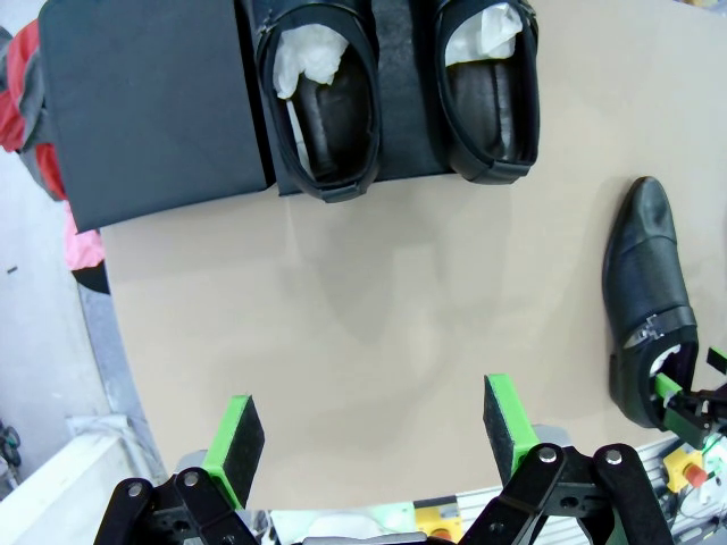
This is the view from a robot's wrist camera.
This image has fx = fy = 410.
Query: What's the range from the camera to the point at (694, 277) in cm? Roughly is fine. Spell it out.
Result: forty centimetres
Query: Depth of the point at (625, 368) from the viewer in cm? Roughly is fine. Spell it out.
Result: thirty-seven centimetres
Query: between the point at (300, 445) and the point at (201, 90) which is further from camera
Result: the point at (300, 445)
